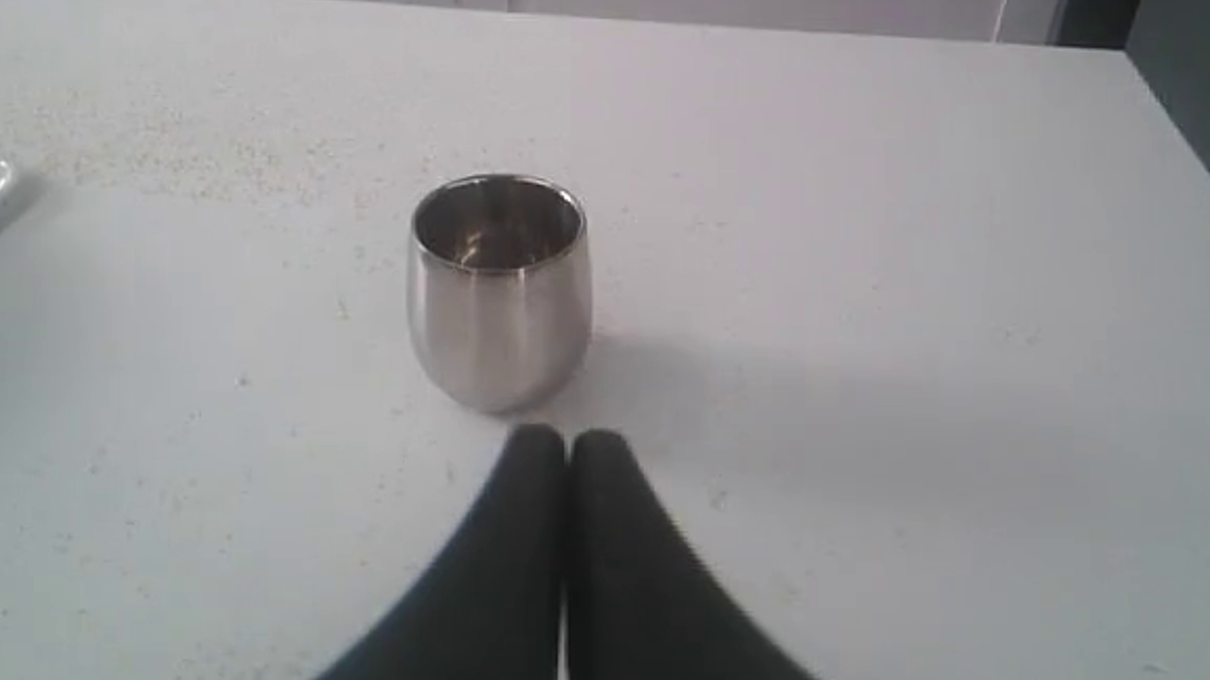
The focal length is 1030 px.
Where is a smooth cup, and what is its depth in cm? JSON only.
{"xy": [498, 290], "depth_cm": 38.6}
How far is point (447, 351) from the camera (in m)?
0.404
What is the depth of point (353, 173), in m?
0.580
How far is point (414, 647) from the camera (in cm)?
7.3
